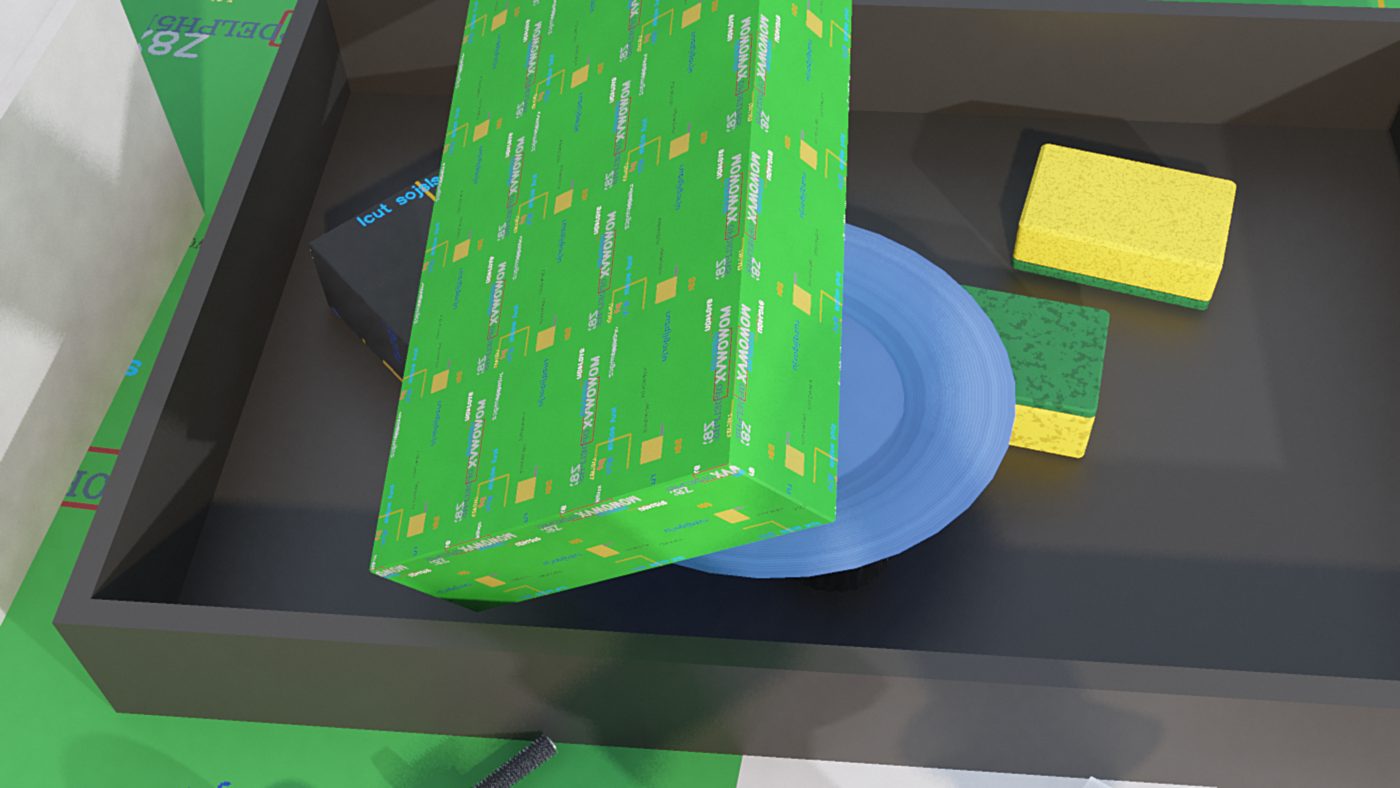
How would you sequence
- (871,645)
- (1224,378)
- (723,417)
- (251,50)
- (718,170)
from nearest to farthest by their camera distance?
(723,417) → (718,170) → (871,645) → (1224,378) → (251,50)

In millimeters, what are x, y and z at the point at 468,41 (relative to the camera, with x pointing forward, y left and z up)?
(688, 104, 159)

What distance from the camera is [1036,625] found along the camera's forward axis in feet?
2.130

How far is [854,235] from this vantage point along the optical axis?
730mm

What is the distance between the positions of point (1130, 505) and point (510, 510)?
0.301m

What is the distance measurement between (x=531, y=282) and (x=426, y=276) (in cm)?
7.4

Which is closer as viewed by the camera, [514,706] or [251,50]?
[514,706]

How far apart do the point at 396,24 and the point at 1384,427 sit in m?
0.544

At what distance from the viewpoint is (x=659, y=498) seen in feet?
1.619

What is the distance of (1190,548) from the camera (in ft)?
2.201

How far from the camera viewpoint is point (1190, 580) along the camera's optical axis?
0.661 meters

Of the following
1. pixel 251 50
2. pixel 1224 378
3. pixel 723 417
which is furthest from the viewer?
pixel 251 50

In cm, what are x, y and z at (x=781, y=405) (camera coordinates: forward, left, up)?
(49.6, -2.6, -0.4)

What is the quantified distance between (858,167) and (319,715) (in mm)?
403

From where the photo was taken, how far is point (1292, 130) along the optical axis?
0.834 metres

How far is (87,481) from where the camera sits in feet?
2.340

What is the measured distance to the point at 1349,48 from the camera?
2.599ft

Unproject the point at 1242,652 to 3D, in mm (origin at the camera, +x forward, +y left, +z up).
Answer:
(639, -227, -108)

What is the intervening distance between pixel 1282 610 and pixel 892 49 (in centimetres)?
35.4

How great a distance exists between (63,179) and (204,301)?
0.082m

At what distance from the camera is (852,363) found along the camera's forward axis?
0.686 m

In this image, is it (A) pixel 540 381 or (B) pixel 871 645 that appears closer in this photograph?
(A) pixel 540 381
